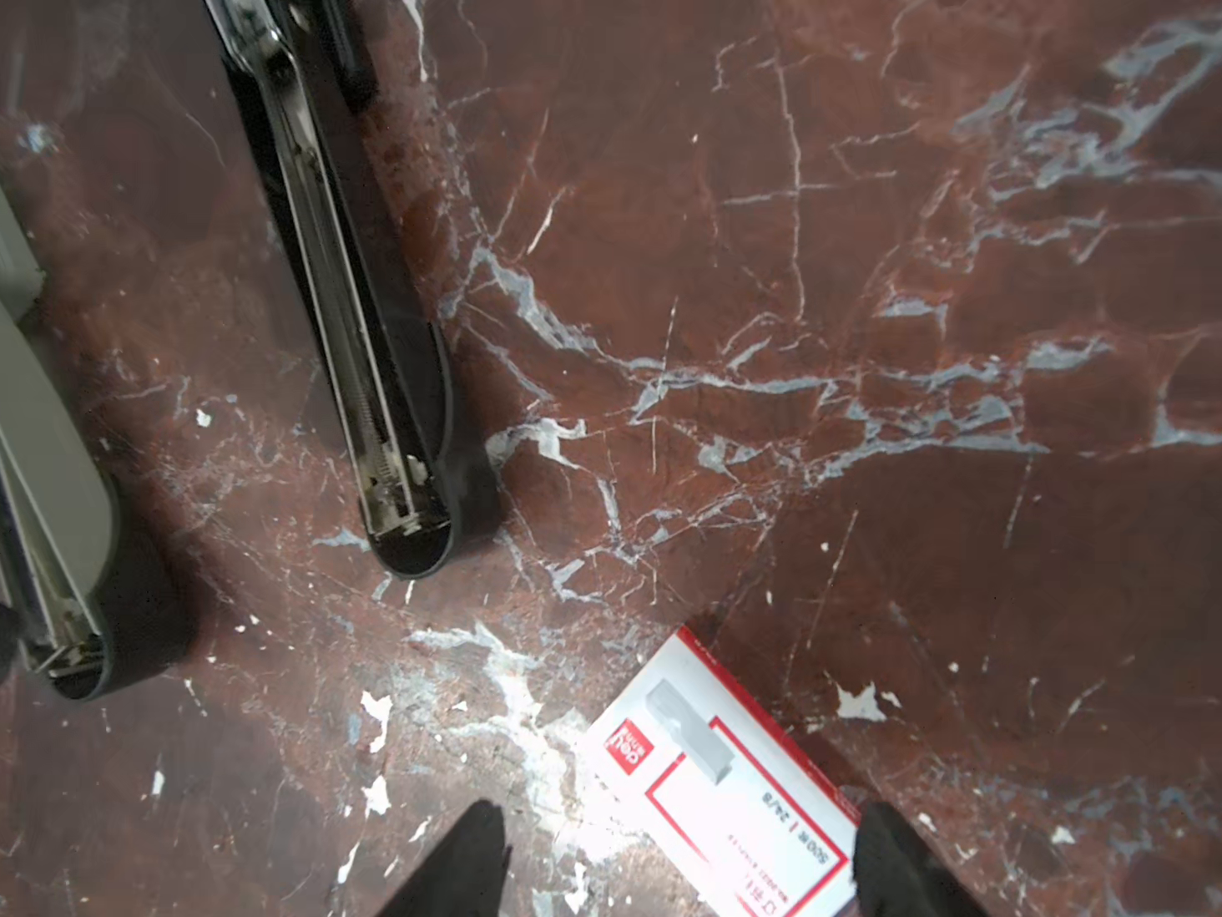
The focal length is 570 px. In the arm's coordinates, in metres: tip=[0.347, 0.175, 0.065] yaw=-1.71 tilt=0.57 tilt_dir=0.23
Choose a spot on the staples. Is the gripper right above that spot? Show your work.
Staples: at (719, 803)
Spot straight below the gripper: (709, 735)
Gap right in the picture ≈ 0.002 m
Gap up in the picture ≈ -0.016 m
Picture right, in the arm's axes = (cos(yaw), sin(yaw)) = (cos(-1.71), sin(-1.71)) = (-0.139, -0.990)
Picture up, in the arm's axes = (-sin(yaw), cos(yaw)) = (0.990, -0.139)
Move = gap right · picture right + gap up · picture up = 0.002 · (-0.139, -0.990) + (-0.016) · (0.990, -0.139) = (-0.016, 0.000) m
Target = tip + move = (0.347, 0.175) + (-0.016, 0.000) = (0.331, 0.175) m
Length of the move = √((-0.016)² + 0.000²) = 0.016 m
Lined up (within 0.02 m)? 0.016 < 0.02, so yes
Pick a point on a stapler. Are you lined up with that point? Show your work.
Stapler: at (377, 363)
Spot straight below the gripper: (709, 735)
Gap right in the picture ≈ -0.079 m
Gap up in the picture ≈ 0.086 m
Picture right, in the arm's axes = (cos(yaw), sin(yaw)) = (cos(-1.71), sin(-1.71)) = (-0.139, -0.990)
Picture up, in the arm's axes = (-sin(yaw), cos(yaw)) = (0.990, -0.139)
Move = gap right · picture right + gap up · picture up = -0.079 · (-0.139, -0.990) + 0.086 · (0.990, -0.139) = (0.096, 0.066) m
Target = tip + move = (0.347, 0.175) + (0.096, 0.066) = (0.443, 0.241) m
Length of the move = √(0.096² + 0.066²) = 0.116 m
Lined up (within 0.02 m)? 0.116 ≥ 0.02, so no
